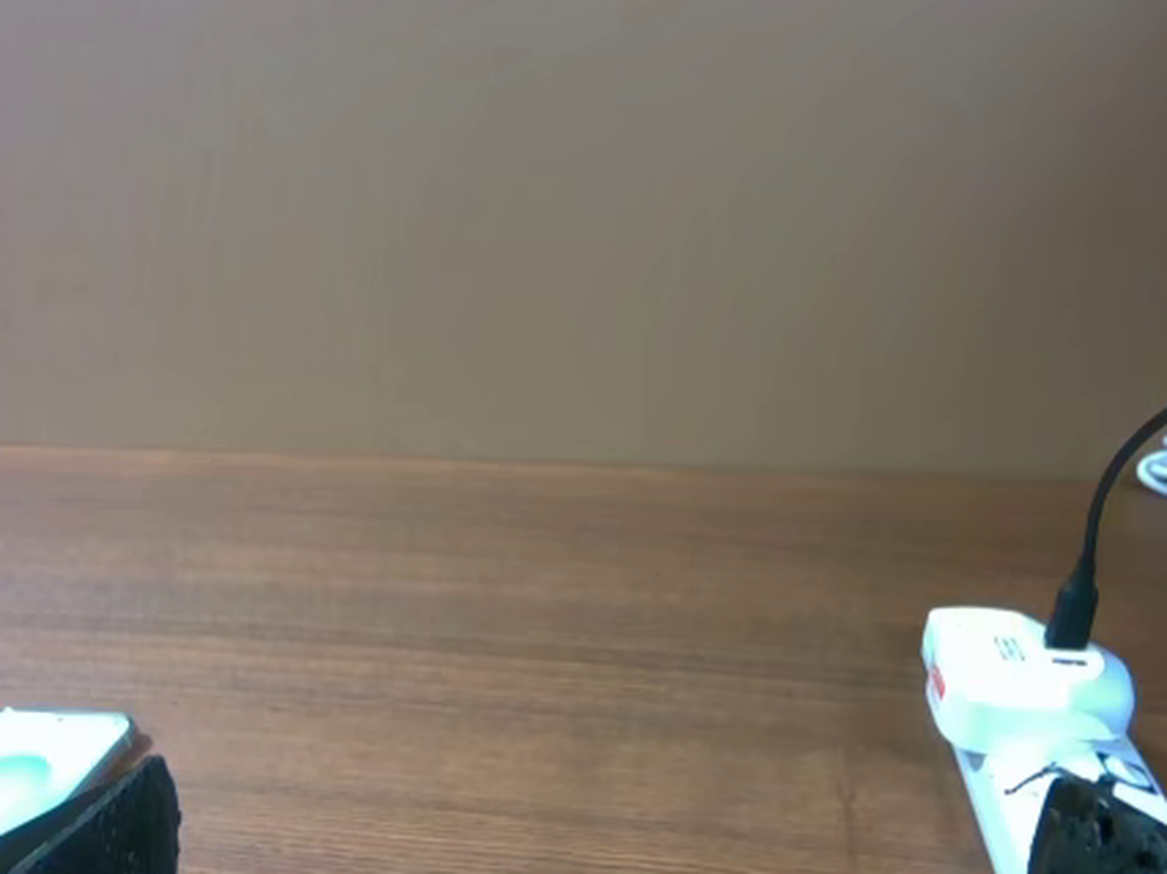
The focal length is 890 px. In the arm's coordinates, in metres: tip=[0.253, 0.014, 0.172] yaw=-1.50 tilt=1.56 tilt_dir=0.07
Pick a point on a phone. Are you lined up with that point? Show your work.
Phone: pixel (34, 752)
Where the gripper would land if it went straight down: below the picture
Offset right in the picture ≈ -0.236 m
Offset up in the picture ≈ 0.207 m
Picture right, in the arm's axes = (cos(yaw), sin(yaw)) = (cos(-1.50), sin(-1.50)) = (0.071, -0.997)
Picture up, in the arm's axes = (-sin(yaw), cos(yaw)) = (0.997, 0.071)
Move = offset right × picture right + offset up × picture up = -0.236 × (0.071, -0.997) + 0.207 × (0.997, 0.071) = (0.190, 0.250) m
Goal = tip + move = (0.253, 0.014) + (0.190, 0.250) = (0.443, 0.264) m
Distance to move = √(0.190² + 0.250²) = 0.314 m
Lined up (within 0.02 m)? 0.314 ≥ 0.02, so no
